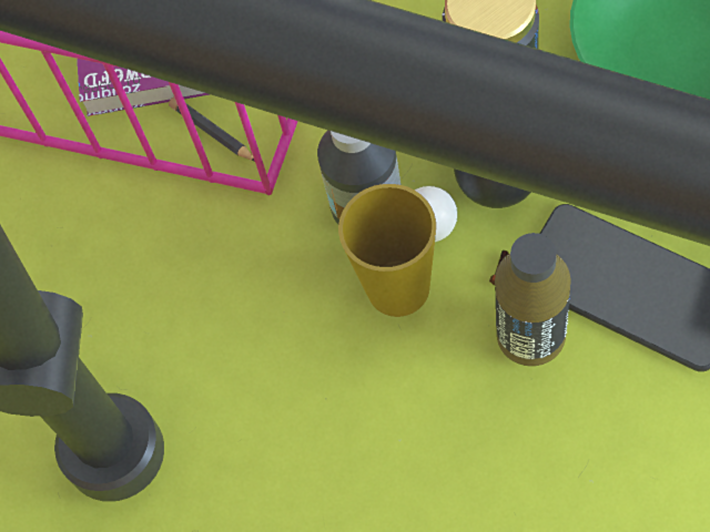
So how far away from us is the spot at column 388, row 531 in this picture?
1: 47.8 centimetres
2: 96.9 centimetres
2
How far is the spot at column 92, row 444 from where the picture was taken?
1: 93.2 centimetres
2: 145.3 centimetres
1
So how far away from us is the pencil at column 214, row 131 in this picture?
1: 54.9 centimetres
2: 111.5 centimetres
3: 226.3 centimetres
2
Which of the bottle at column 531, row 300 and the bowl at column 680, row 42 is at the front, depth-wise?
1: the bottle
2: the bowl
1
depth of the phone at column 645, row 288
1: 31.4 centimetres
2: 101.9 centimetres
3: 56.6 centimetres
2
distance camera the spot at column 598, row 275
1: 213.6 centimetres
2: 102.7 centimetres
2
Tell me how far into the scene the spot at column 206, row 104 sits, measured from the camera.
1: 224.9 centimetres
2: 878.4 centimetres
3: 444.5 centimetres
4: 113.8 centimetres
4
Which one is closer to the lens, the spot at column 225, row 17 or the spot at column 518, row 4, in this image?
1: the spot at column 518, row 4
2: the spot at column 225, row 17
2
